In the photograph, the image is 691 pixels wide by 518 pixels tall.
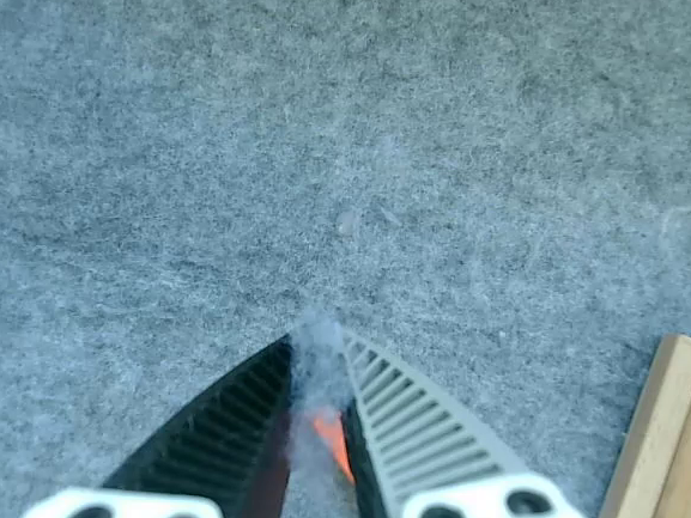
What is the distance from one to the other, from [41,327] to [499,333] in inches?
5.40

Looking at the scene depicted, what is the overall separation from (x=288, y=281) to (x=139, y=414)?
58mm

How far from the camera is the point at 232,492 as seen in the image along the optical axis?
0.08 metres

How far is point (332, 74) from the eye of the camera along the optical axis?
170 mm

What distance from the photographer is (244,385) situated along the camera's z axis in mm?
107

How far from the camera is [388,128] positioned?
6.65 inches

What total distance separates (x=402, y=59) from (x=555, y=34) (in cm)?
4.9

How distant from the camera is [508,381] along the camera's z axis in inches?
6.38

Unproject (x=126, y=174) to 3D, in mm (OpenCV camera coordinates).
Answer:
(-67, -26, 165)

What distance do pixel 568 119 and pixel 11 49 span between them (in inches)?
6.90

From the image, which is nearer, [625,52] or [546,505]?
[546,505]

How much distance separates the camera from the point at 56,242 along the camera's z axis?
0.536ft

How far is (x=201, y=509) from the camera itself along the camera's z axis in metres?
0.07

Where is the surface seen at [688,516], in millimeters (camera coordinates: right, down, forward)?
(96, 73, 152)

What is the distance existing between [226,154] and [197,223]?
0.02m

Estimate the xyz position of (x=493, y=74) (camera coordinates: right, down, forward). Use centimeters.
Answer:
(4.7, -5.8, 17.1)

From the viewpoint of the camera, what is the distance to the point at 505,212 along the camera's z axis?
6.57 inches

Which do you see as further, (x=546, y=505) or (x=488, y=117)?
(x=488, y=117)

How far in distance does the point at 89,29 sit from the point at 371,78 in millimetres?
90

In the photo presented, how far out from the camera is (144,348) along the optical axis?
0.16m
